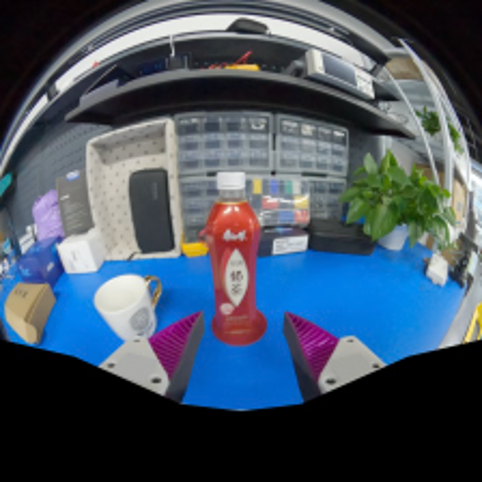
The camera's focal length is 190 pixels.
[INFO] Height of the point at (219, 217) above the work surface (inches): 6.9
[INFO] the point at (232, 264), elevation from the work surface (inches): 4.7
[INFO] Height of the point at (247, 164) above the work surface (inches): 8.7
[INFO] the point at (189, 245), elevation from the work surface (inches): 1.3
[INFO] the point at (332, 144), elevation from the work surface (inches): 12.2
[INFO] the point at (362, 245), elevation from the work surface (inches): 1.3
